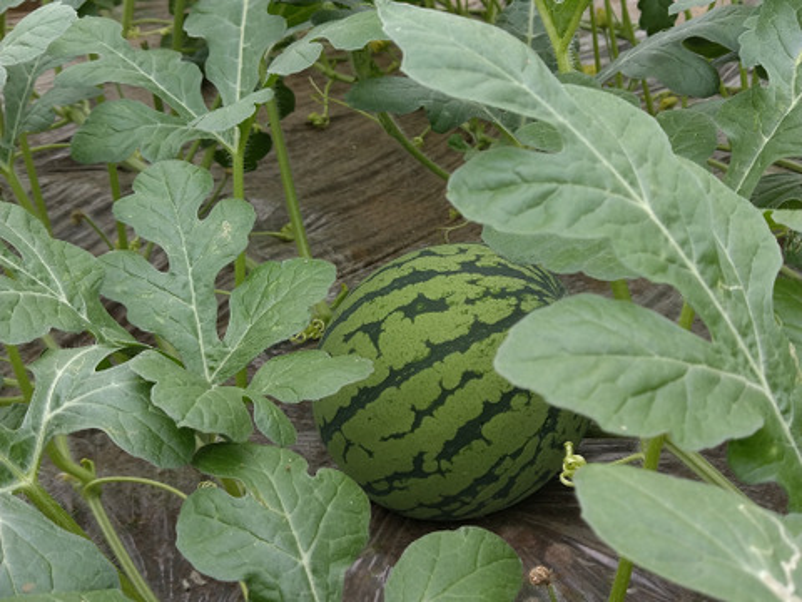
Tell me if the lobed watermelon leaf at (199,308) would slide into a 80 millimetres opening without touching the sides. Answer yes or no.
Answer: no
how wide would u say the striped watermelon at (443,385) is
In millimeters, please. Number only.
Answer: 191
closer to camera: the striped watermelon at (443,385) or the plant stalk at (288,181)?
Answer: striped watermelon
